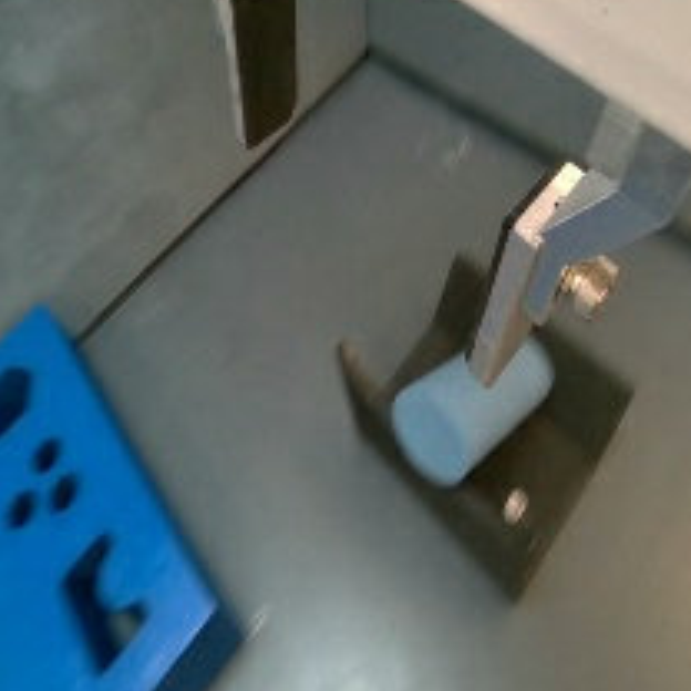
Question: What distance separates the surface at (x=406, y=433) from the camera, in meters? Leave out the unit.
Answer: 0.257

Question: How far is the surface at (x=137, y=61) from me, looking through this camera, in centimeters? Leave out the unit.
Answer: 41.1

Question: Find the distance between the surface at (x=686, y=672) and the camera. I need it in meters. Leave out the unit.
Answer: 0.257

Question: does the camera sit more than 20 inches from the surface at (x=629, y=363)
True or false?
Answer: False.

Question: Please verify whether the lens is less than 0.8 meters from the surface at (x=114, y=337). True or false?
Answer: True.

